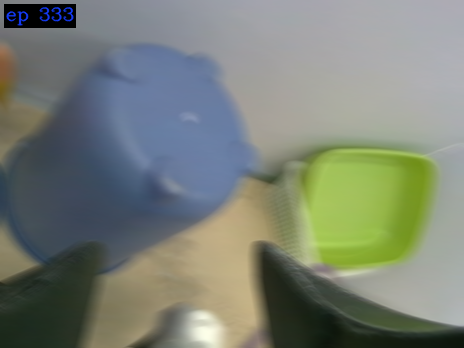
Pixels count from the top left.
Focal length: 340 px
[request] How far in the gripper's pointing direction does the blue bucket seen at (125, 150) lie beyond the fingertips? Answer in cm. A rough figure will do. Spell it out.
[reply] Fourteen centimetres.
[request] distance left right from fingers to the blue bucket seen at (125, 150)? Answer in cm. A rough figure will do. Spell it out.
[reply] Left by five centimetres.
